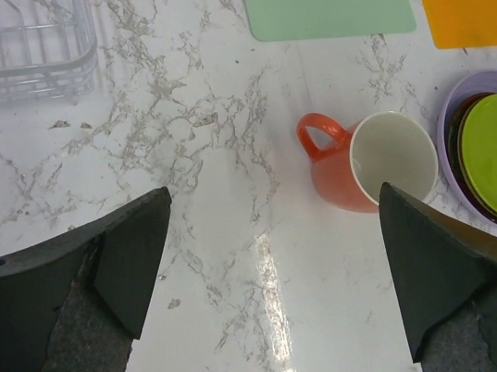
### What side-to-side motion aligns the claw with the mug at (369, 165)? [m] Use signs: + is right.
+0.096

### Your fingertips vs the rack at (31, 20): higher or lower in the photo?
lower

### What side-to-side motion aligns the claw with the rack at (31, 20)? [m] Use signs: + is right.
-0.219

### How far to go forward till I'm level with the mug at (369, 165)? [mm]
144

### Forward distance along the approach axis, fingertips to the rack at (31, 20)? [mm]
216

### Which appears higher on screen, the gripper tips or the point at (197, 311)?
the gripper tips

